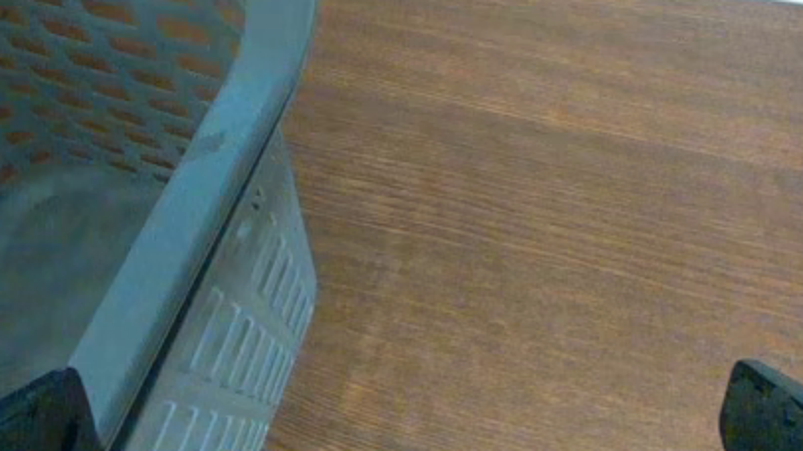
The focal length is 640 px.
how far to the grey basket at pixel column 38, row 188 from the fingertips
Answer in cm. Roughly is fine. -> ~44 cm.
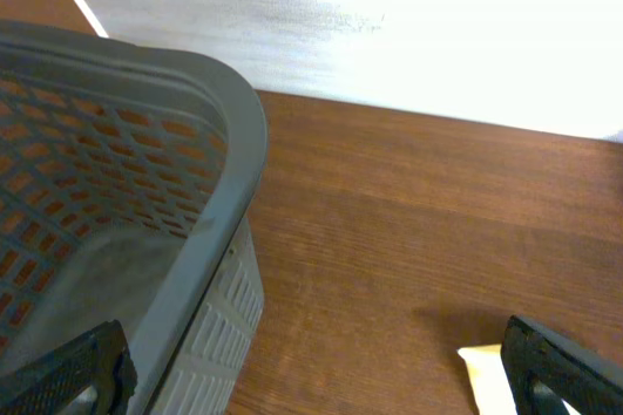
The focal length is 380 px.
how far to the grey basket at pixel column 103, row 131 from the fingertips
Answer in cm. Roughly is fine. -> ~28 cm.
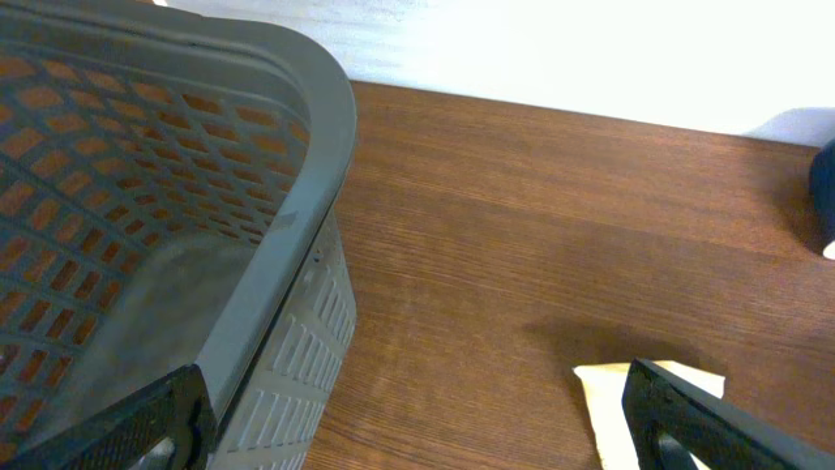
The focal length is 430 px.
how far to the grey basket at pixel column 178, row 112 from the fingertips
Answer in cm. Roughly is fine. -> ~25 cm.
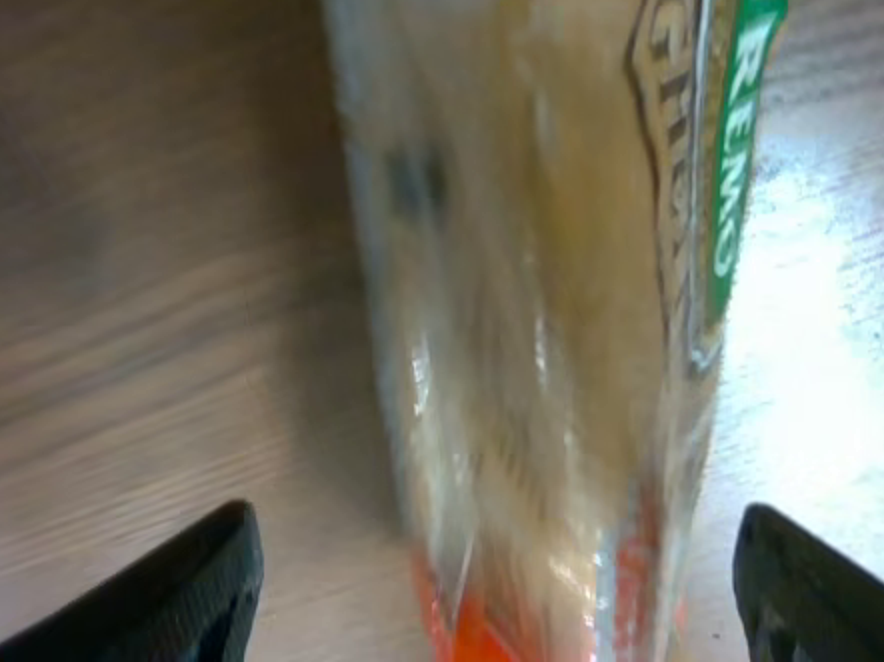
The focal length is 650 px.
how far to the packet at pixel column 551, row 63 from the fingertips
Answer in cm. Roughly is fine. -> ~7 cm.
